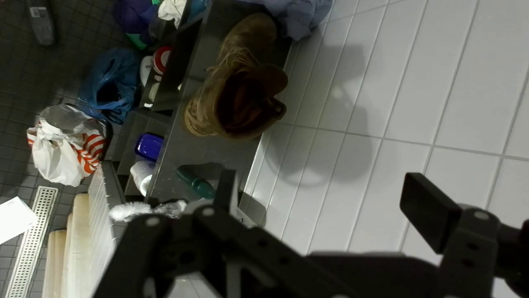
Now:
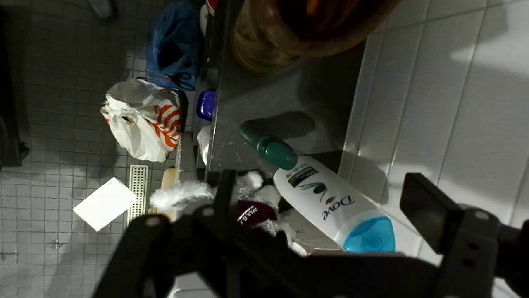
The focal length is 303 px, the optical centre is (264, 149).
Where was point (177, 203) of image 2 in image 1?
[128, 216]
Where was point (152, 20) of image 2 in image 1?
[92, 56]
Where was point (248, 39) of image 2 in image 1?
[195, 119]
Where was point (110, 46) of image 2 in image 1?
[44, 71]
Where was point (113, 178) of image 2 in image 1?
[16, 197]
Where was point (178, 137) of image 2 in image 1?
[98, 165]
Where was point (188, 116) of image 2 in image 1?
[110, 146]
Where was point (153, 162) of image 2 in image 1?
[66, 185]
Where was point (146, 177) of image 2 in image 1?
[54, 200]
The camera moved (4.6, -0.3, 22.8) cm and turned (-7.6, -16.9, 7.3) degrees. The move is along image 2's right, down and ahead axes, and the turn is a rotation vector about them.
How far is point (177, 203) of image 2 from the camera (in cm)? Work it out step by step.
In image 1: (128, 216)
Lens distortion: small
Without the rotation = (128, 216) rotated by (7.6, 16.9, -7.3) degrees = (233, 181)
Shift in x = 233 - 177 = 56 px
Pixels from centre = 233 - 264 = -31 px
Depth = (focal length * move right - pixels from centre * move ahead) / shift = (303 * 4.6 - (-31) * 22.8) / 56 = (1393.8 - (-706.8)) / 56 = 2100.6 / 56 = 37.5 cm
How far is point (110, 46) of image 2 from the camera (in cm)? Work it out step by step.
In image 1: (44, 71)
Lens distortion: small
Without the rotation = (44, 71) rotated by (7.6, 16.9, -7.3) degrees = (145, 62)
Shift in x = 145 - 110 = 35 px
Pixels from centre = 145 - 264 = -119 px
Depth = (focal length * move right - pixels from centre * move ahead) / shift = (303 * 4.6 - (-119) * 22.8) / 35 = (1393.8 - (-2713.2)) / 35 = 4107 / 35 = 117.3 cm
